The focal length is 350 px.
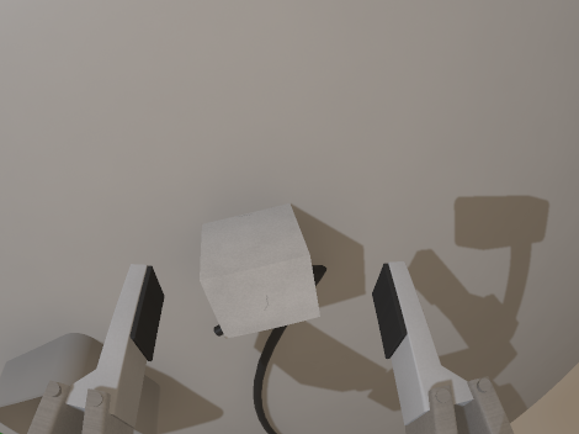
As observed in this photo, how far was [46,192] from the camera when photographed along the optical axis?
131 millimetres

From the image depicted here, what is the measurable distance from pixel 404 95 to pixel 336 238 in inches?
2.96

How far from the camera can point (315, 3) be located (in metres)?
0.113

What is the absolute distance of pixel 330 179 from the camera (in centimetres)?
15.4

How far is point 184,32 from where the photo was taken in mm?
110

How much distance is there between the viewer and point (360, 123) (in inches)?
5.62

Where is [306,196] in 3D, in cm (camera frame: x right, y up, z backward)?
(0.7, 0.9, -15.6)

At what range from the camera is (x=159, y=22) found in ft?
0.349

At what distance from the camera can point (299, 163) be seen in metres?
0.147

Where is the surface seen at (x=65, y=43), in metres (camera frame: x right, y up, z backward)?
(-0.085, 0.064, -0.101)

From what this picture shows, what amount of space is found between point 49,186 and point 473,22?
206 millimetres

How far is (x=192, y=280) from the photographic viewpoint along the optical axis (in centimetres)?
16.9
